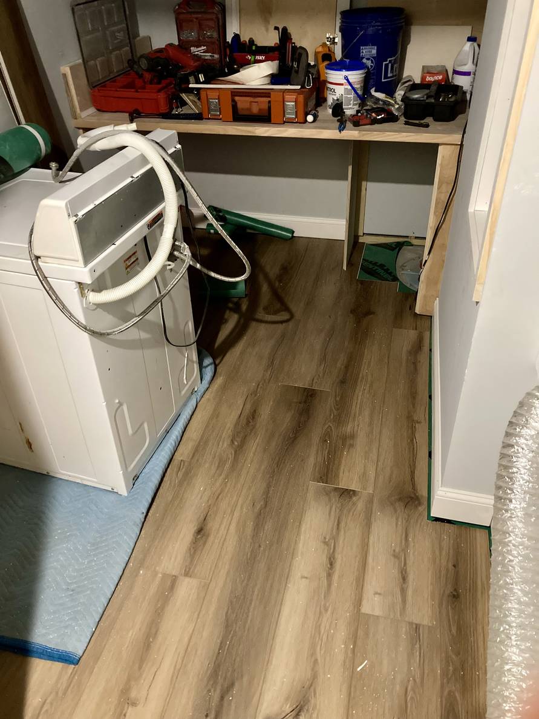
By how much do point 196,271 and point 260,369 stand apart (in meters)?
0.65

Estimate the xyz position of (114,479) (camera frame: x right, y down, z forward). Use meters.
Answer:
(-0.43, 0.33, 1.58)

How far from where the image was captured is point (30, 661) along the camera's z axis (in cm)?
129

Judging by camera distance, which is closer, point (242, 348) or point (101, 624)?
point (101, 624)

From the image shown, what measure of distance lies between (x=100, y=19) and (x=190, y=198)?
86 cm

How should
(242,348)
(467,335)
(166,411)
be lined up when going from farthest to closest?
(242,348) → (166,411) → (467,335)

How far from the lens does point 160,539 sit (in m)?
1.53

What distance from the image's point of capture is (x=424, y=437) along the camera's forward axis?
70.8 inches

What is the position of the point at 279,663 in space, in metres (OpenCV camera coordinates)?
(0.02, 0.68, 1.26)

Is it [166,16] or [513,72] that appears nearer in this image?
[513,72]

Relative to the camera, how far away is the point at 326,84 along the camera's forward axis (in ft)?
6.93

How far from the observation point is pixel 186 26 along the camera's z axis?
2275 mm

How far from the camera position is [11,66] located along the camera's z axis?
1.86m

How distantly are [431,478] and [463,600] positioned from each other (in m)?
0.36

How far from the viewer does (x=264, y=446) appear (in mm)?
1786

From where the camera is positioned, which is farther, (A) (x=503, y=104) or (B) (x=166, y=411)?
(B) (x=166, y=411)

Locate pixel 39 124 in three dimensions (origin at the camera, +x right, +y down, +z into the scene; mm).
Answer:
(-811, -824, 1992)

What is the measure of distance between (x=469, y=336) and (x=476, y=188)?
1.71ft

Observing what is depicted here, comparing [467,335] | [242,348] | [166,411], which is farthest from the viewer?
[242,348]

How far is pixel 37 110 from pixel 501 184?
165 centimetres

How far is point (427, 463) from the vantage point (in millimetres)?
1712

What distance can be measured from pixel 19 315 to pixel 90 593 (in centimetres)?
69

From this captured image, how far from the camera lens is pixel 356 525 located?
1544 millimetres
